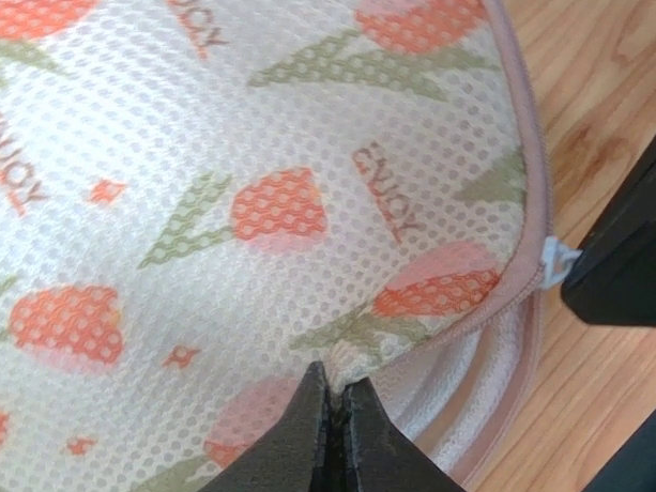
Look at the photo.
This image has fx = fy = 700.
Tell me the distance from the viewpoint to the spot at (213, 294). Use meters. Round it.
around 0.15 m

Pick the nearer of the spot at (49, 71) and the spot at (548, 427).
the spot at (49, 71)

distance from camera to the spot at (651, 291) in meters? Round it.
around 0.12 m

Need to know how much deeper the spot at (509, 72) is than the spot at (318, 421). Use meters. Round it.
around 0.03 m

